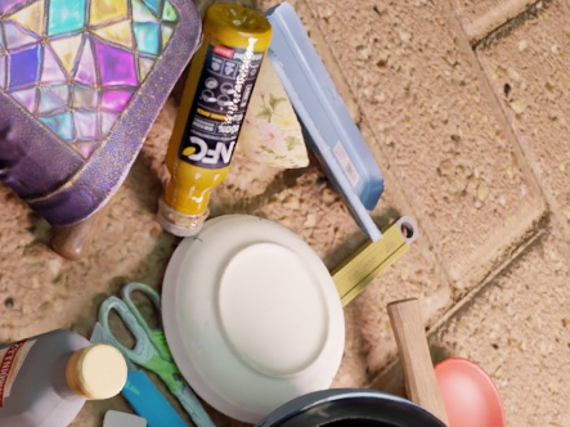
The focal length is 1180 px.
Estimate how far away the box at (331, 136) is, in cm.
104.4
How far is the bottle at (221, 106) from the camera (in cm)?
92.0
